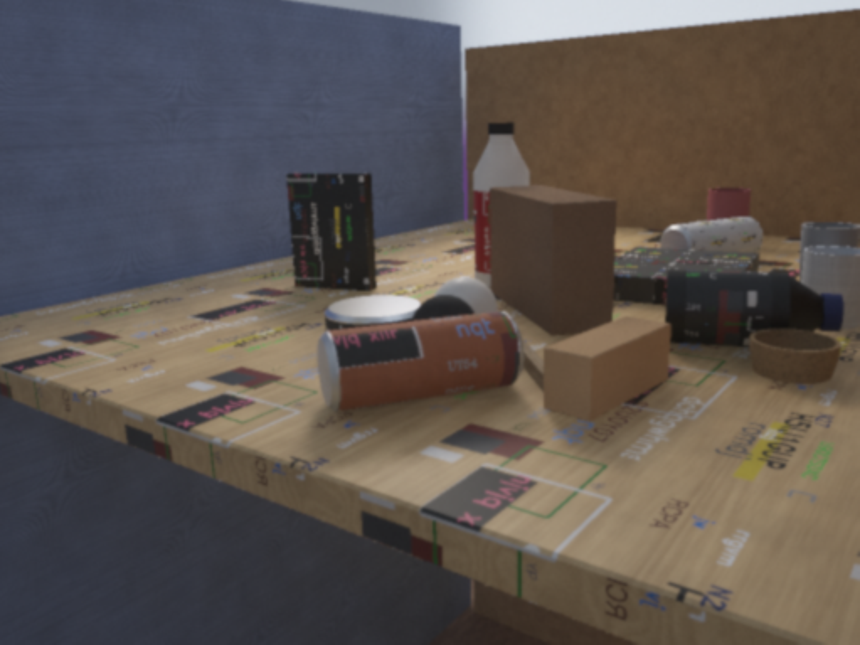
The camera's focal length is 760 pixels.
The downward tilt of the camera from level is 15°.
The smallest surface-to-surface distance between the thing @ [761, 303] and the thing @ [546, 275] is 0.044 meters.
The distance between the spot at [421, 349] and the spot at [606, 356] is 0.117 meters.
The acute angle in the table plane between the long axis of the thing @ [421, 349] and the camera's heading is 71°.
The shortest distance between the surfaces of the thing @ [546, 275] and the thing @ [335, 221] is 0.135 meters.
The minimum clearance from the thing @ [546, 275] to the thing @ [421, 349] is 0.113 meters.
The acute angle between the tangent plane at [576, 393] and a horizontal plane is 90°.
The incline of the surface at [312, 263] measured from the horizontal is 90°.
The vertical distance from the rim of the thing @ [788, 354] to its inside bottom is 0.020 meters.
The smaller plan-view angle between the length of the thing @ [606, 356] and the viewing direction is 44°.
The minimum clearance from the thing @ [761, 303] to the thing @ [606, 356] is 0.062 meters.
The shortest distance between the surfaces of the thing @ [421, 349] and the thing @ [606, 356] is 0.026 meters.
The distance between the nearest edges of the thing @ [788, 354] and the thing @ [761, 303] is 0.005 meters.
